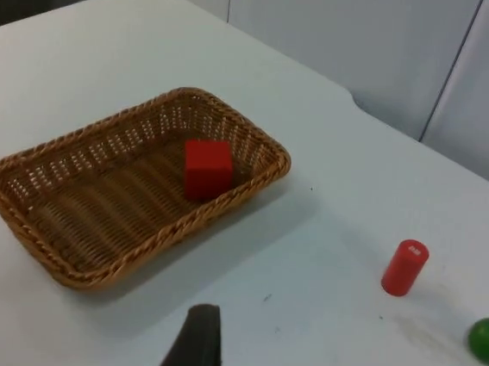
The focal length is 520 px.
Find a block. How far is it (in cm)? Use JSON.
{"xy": [208, 168], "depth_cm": 55.7}
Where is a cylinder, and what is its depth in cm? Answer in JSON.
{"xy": [411, 256], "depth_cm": 50.1}
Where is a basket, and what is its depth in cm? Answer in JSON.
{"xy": [93, 201], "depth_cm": 58.5}
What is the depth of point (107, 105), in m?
0.73
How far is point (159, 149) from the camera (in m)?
0.65
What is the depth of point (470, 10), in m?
0.62
